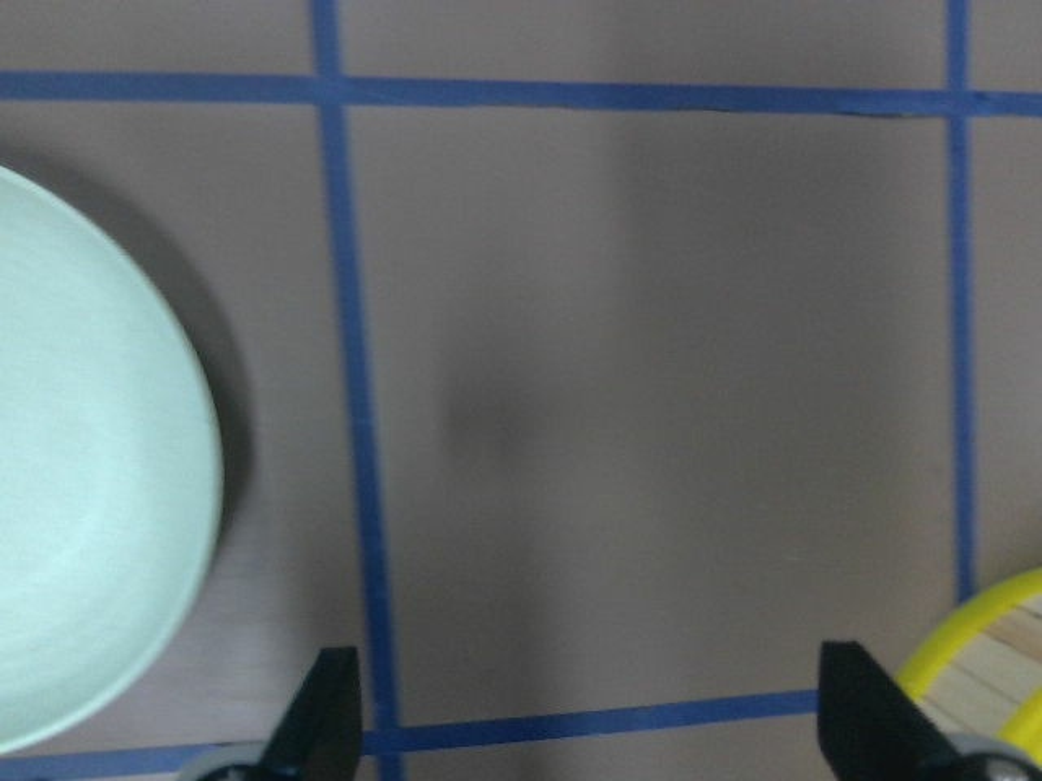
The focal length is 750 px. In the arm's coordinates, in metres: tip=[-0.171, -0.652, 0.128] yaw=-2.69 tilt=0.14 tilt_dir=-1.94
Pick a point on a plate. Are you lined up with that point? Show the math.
Plate: at (109, 443)
Where the gripper would land: (525, 537)
Gap right in the image ≈ -0.149 m
Gap up in the image ≈ 0.041 m
Image right, in the arm's axes = (cos(yaw), sin(yaw)) = (cos(-2.69), sin(-2.69)) = (-0.900, -0.436)
Image up, in the arm's axes = (-sin(yaw), cos(yaw)) = (0.436, -0.900)
Move = gap right × image right + gap up × image up = -0.149 × (-0.900, -0.436) + 0.041 × (0.436, -0.900) = (0.152, 0.028) m
New position = tip + move = (-0.171, -0.652) + (0.152, 0.028) = (-0.019, -0.624) m
Distance to move = √(0.152² + 0.028²) = 0.155 m
Lined up (within 0.02 m)? 0.155 ≥ 0.02, so no
